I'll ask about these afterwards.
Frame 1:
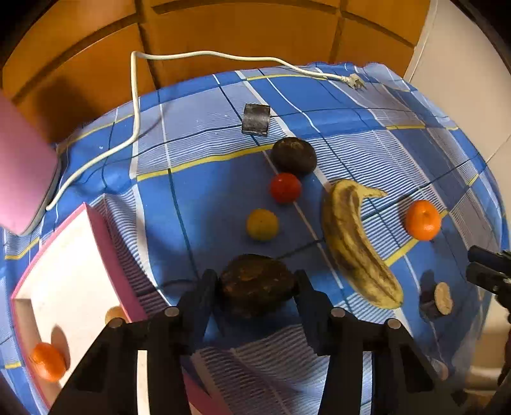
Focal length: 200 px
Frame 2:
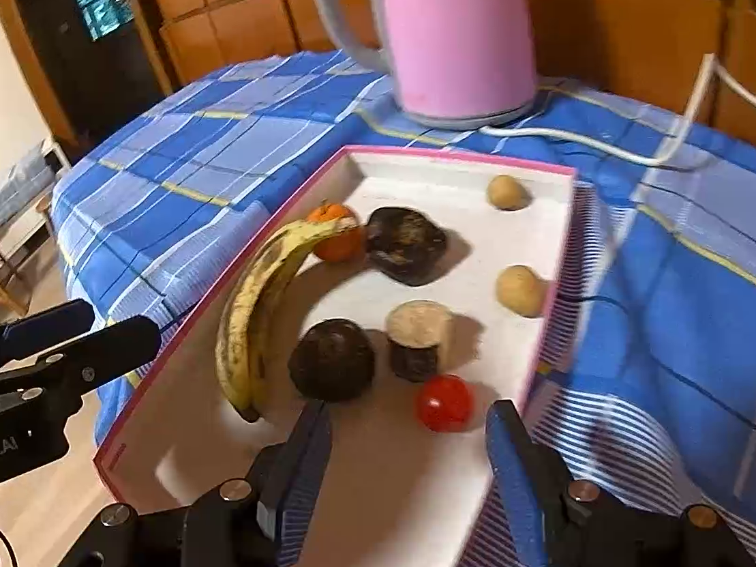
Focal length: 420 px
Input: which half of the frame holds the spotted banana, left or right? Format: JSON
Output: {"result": "left"}
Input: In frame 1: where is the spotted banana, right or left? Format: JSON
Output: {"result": "right"}
